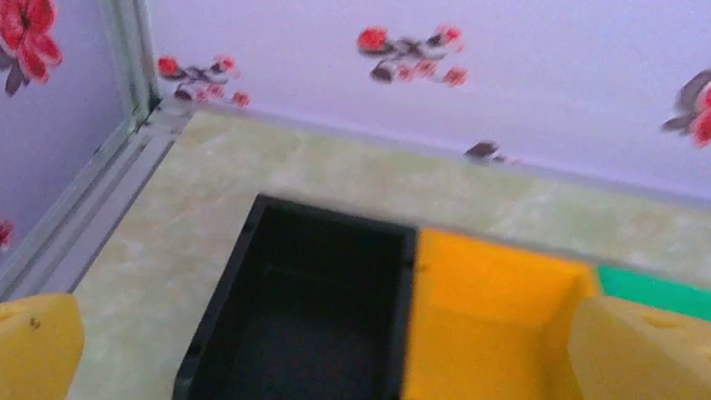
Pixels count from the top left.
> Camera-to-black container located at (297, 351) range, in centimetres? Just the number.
35.4
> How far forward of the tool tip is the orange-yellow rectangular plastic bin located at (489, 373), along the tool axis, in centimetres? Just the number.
15.7
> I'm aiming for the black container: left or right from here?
left
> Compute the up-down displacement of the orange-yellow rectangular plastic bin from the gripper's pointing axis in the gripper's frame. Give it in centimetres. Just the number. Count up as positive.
-24.8
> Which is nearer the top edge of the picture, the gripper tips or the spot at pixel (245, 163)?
the spot at pixel (245, 163)
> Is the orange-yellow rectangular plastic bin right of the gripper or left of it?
right
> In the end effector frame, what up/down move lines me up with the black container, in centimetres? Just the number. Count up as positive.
-23.6
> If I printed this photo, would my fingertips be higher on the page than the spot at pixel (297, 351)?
yes
